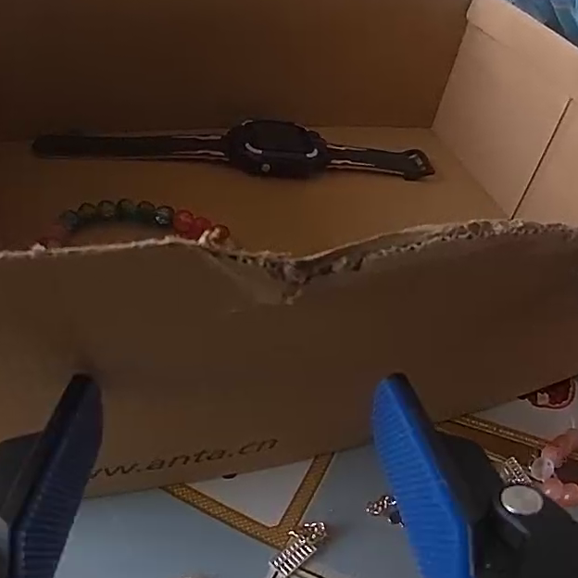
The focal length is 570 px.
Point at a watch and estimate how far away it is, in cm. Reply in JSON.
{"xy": [258, 146], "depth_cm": 30.8}
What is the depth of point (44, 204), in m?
0.27
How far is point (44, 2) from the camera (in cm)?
25.8
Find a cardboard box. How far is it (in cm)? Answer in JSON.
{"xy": [474, 281], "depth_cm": 13.6}
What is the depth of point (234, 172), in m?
0.31
